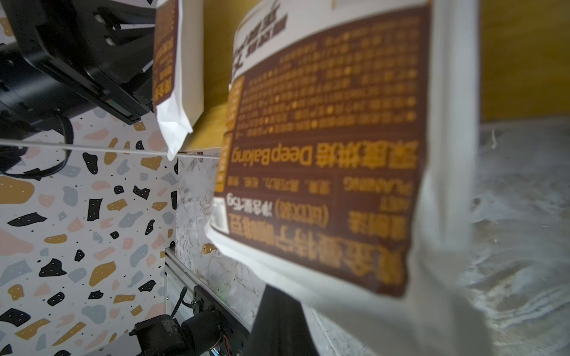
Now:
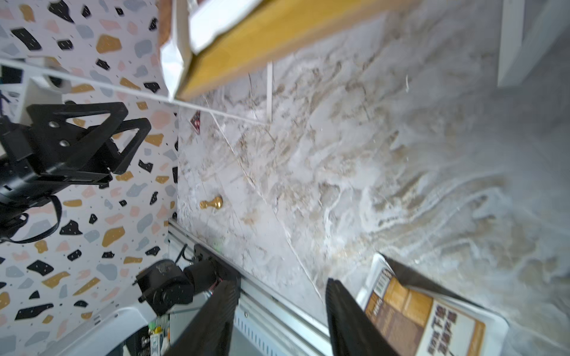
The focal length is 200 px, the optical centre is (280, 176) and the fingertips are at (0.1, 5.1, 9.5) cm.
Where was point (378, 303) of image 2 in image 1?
out of view
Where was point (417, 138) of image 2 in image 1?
[512, 214]
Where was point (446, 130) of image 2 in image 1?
[564, 211]
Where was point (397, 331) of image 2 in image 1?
out of view
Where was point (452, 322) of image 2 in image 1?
out of view
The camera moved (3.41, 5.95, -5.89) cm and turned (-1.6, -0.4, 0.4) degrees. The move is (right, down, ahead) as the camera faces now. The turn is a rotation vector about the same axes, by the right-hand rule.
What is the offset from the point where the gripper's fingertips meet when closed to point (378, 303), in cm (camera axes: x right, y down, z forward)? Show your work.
Same point in image 1: out of view, so can't triangulate
Depth ≈ 21.4 cm
Right of the camera ≈ 10.4 cm
Down from the camera ≈ 12.7 cm
Offset = (right, down, depth) - fingertips = (10.4, 12.7, 21.4) - (0.1, 5.1, 9.5) = (10.3, 7.6, 11.9) cm
If I closed now, would that point be between the fingertips? no
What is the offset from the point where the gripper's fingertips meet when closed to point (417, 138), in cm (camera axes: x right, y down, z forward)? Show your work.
Same point in image 1: (512, 214)
Lens distortion: small
Corrected for the turn = (512, 214) rotated by (1.6, 0.4, -0.4) degrees = (514, 207)
Shift in x = 514 - 417 = 97 px
Pixels from centre = 514 - 280 = 234 px
Depth = (focal length × move right - pixels from centre × move ahead) / shift = (200 × 3.41 - 234 × (-5.89)) / 97 = (682 - (-1378.26)) / 97 = 2060.26 / 97 = 21.2 cm
Right of the camera ≈ 14.5 cm
Down from the camera ≈ -3.8 cm
Offset = (right, down, depth) - fingertips = (14.5, -3.8, 21.2) - (0.1, 5.1, 9.5) = (14.4, -8.9, 11.7) cm
If I closed now, would that point be between the fingertips? no
